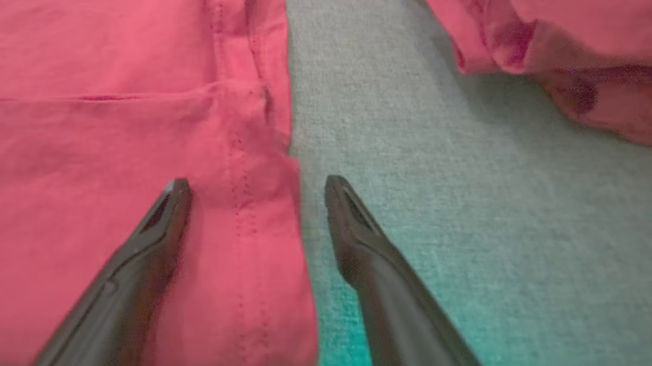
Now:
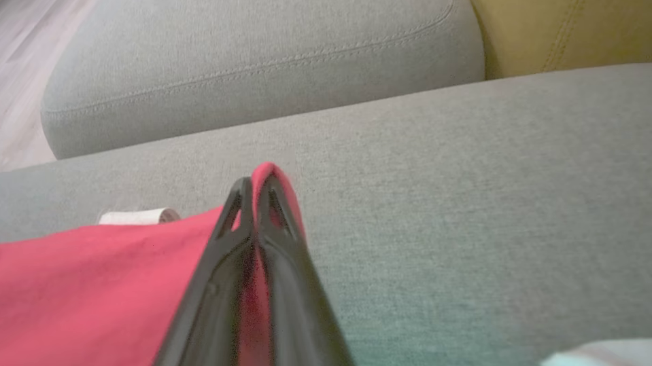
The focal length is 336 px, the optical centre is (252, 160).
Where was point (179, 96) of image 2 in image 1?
out of view
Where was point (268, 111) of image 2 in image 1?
out of view
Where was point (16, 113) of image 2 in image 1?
out of view
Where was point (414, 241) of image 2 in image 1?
out of view
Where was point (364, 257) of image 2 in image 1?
out of view
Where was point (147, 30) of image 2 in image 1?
out of view
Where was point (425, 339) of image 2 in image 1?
out of view
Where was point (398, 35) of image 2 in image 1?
out of view
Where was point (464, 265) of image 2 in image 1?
out of view
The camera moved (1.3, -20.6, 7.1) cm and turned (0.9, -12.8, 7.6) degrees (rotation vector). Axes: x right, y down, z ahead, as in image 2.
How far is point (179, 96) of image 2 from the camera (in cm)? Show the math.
In image 1: out of view, so can't triangulate
Depth by eye: about 37.2 cm
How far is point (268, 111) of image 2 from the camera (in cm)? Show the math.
In image 1: out of view, so can't triangulate
Depth by eye: about 35.2 cm
